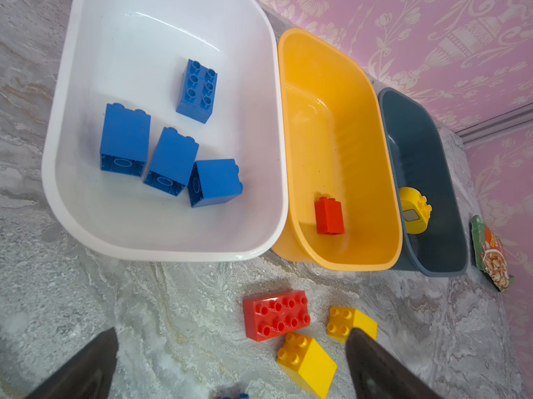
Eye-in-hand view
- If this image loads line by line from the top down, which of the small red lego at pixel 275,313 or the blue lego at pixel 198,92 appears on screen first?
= the blue lego
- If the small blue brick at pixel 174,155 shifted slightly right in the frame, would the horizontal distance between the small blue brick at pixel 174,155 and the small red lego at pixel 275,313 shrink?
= yes
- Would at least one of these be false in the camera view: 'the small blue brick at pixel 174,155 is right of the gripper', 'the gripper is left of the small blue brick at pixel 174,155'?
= yes
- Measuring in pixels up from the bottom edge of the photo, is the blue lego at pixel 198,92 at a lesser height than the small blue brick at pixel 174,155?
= no
